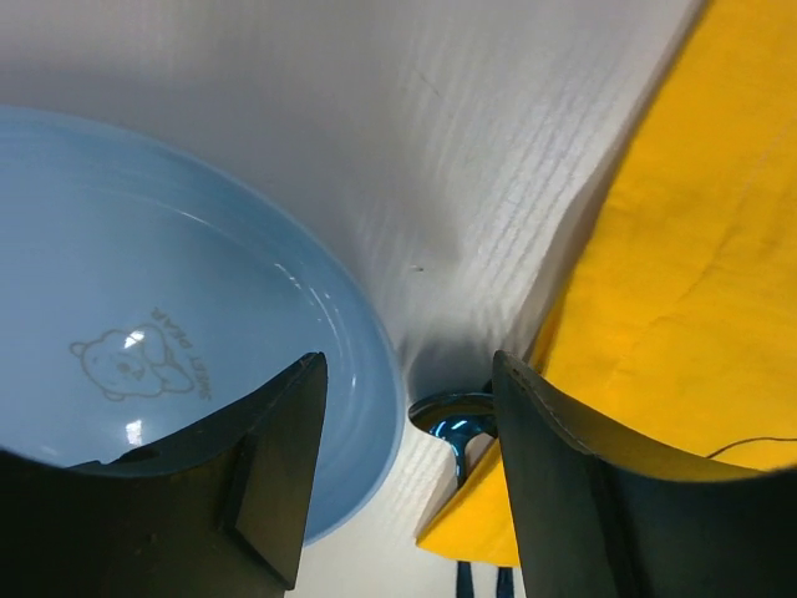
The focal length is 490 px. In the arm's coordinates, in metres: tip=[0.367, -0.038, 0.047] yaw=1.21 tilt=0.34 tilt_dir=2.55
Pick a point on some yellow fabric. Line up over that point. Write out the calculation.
Yellow fabric: pixel (674, 339)
Going straight down, the gripper lands at: (401, 309)
Error right in the picture ≈ 0.105 m
Error up in the picture ≈ -0.017 m
Picture right, in the arm's axes = (cos(yaw), sin(yaw)) = (cos(1.21), sin(1.21)) = (0.353, 0.936)
Picture up, in the arm's axes = (-sin(yaw), cos(yaw)) = (-0.936, 0.353)
Move = error right · picture right + error up · picture up = 0.105 · (0.353, 0.936) + (-0.017) · (-0.936, 0.353) = (0.053, 0.092) m
Goal = tip + move = (0.367, -0.038) + (0.053, 0.092) = (0.420, 0.054) m
Length of the move = √(0.053² + 0.092²) = 0.106 m
Lined up before the move (within 0.02 m)? 0.106 ≥ 0.02, so no
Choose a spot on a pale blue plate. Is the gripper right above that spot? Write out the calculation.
Pale blue plate: pixel (162, 289)
Going straight down, the gripper lands at: (401, 309)
Error right in the picture ≈ -0.082 m
Error up in the picture ≈ 0.012 m
Picture right, in the arm's axes = (cos(yaw), sin(yaw)) = (cos(1.21), sin(1.21)) = (0.353, 0.936)
Picture up, in the arm's axes = (-sin(yaw), cos(yaw)) = (-0.936, 0.353)
Move = error right · picture right + error up · picture up = -0.082 · (0.353, 0.936) + 0.012 · (-0.936, 0.353) = (-0.040, -0.073) m
Goal = tip + move = (0.367, -0.038) + (-0.040, -0.073) = (0.327, -0.111) m
Length of the move = √((-0.040)² + (-0.073)²) = 0.083 m
Lined up (within 0.02 m)? 0.083 ≥ 0.02, so no
